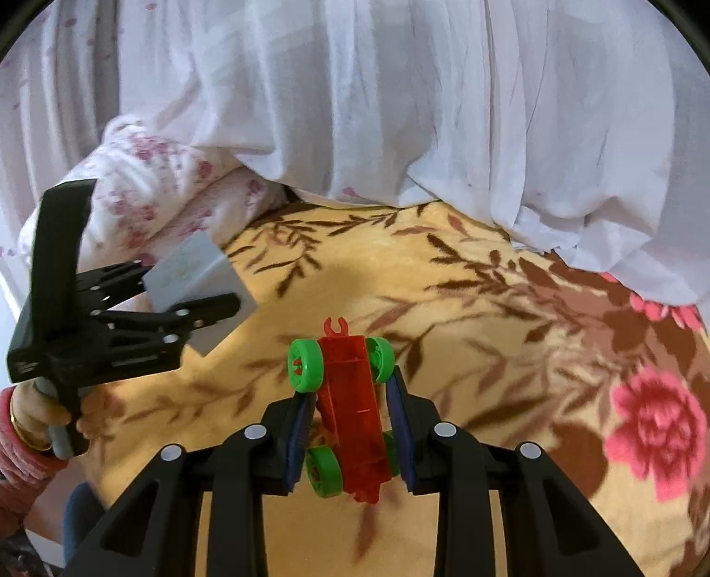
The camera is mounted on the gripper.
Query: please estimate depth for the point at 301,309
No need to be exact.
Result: 36 centimeters
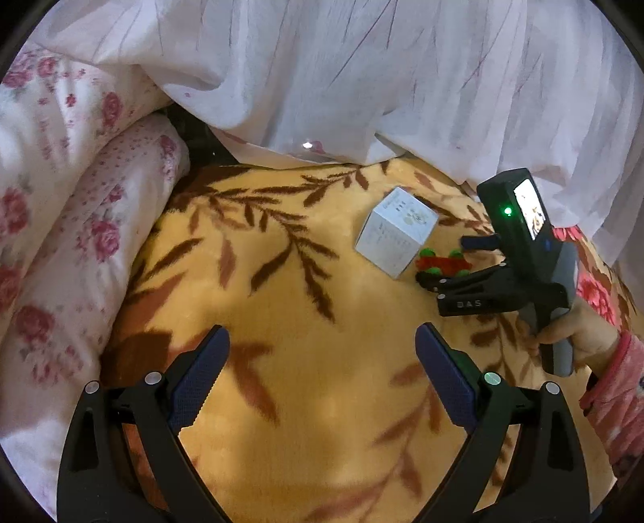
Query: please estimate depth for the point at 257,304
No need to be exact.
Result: 21 centimeters
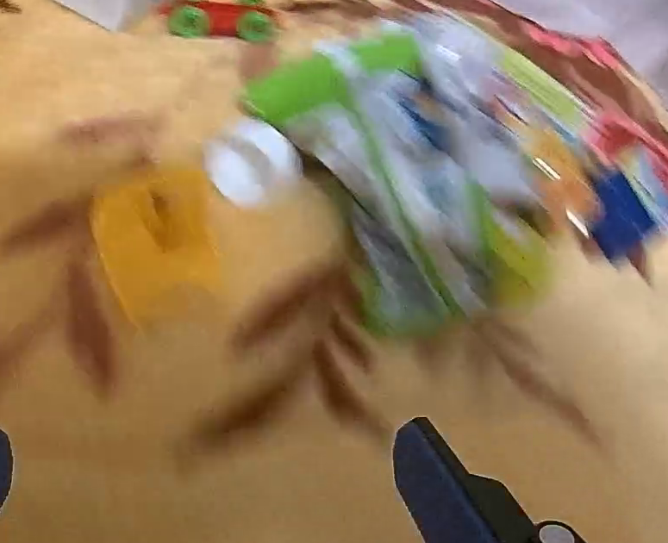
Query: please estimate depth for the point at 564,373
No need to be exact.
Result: 23 centimeters
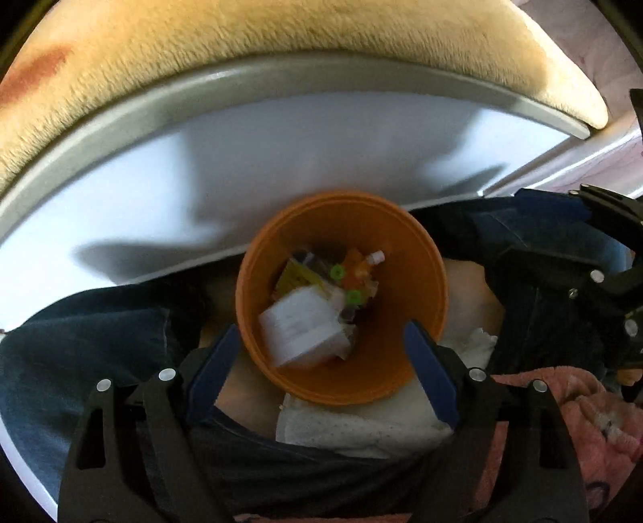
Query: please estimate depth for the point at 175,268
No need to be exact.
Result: 38 centimeters
